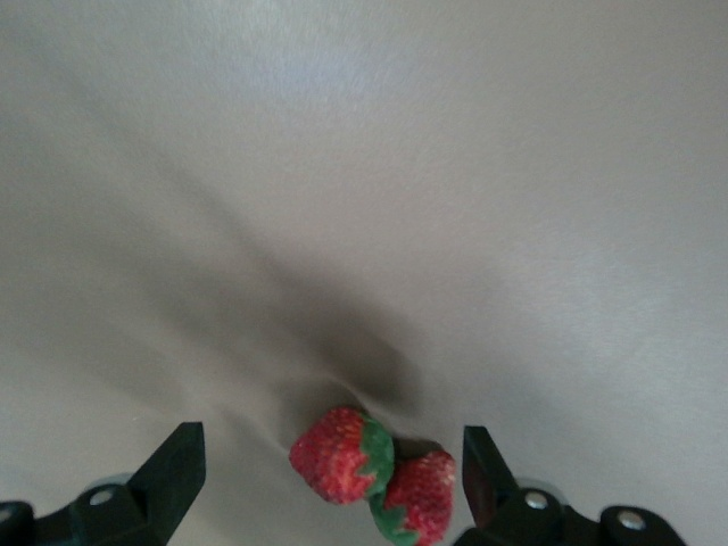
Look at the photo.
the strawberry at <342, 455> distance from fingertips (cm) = 1.6
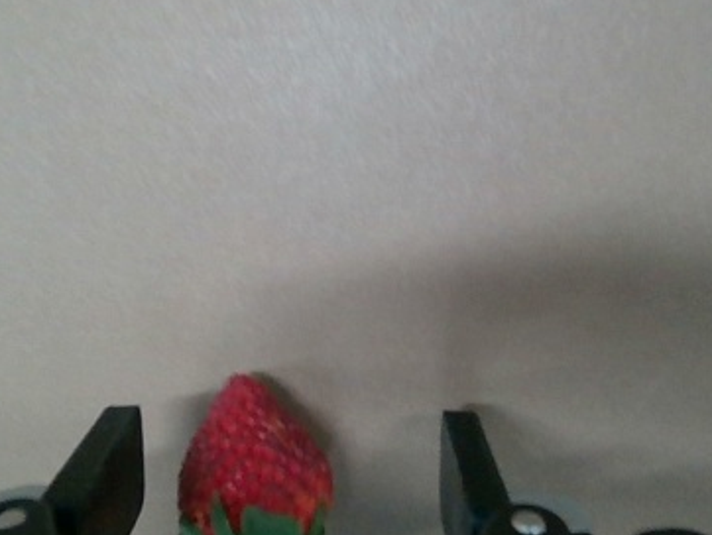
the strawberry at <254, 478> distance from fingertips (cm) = 2.4
